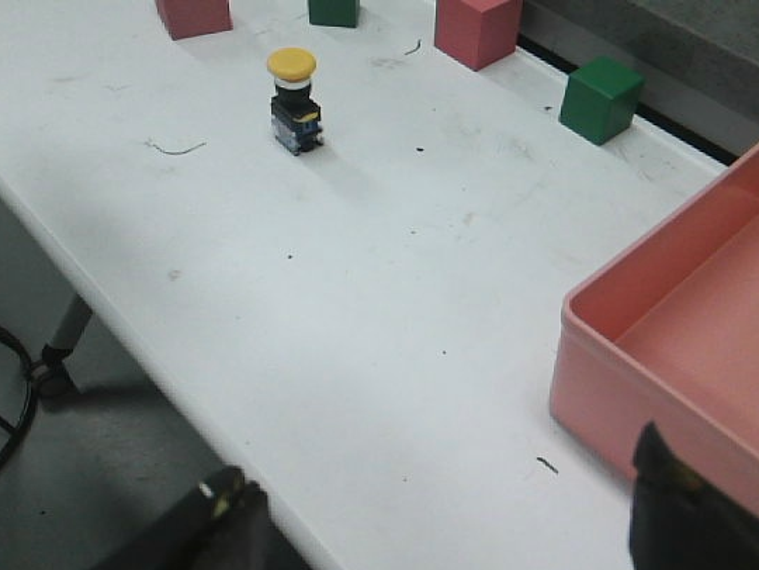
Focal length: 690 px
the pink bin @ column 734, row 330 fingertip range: 432mm.
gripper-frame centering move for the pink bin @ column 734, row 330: Right by 209mm, down by 108mm.
